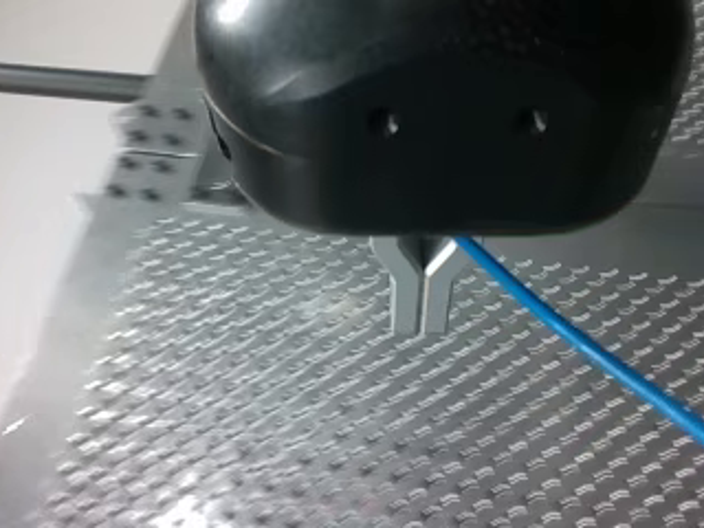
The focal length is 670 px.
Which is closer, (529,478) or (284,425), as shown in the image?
(529,478)

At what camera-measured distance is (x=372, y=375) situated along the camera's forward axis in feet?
1.49

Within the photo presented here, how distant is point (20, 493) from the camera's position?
430 millimetres

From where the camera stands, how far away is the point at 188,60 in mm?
638

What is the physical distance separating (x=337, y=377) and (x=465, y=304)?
0.11 m

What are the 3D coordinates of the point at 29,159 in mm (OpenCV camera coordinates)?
(-287, -93, 610)

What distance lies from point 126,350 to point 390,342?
18.8cm

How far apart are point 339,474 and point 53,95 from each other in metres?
0.49

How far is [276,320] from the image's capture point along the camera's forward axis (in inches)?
19.04

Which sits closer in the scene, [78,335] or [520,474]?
[520,474]

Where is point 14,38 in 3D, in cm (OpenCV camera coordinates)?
(-34.7, -23.2, 70.8)

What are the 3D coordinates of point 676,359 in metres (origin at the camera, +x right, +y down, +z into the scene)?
(0.217, 0.064, 0.441)

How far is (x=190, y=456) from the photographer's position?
433mm

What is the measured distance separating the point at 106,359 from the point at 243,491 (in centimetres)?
14.2

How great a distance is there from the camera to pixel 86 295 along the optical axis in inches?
19.99

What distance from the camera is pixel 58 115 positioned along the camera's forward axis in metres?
0.65

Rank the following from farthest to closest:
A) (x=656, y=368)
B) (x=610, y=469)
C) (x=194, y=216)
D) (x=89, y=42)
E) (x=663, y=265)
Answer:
(x=89, y=42) > (x=194, y=216) > (x=663, y=265) > (x=656, y=368) > (x=610, y=469)

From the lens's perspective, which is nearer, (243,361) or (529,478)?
(529,478)

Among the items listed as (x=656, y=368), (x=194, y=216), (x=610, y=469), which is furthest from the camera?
(x=194, y=216)

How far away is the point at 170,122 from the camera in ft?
1.96

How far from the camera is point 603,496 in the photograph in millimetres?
397

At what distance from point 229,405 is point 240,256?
0.396ft

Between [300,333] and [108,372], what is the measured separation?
135 mm
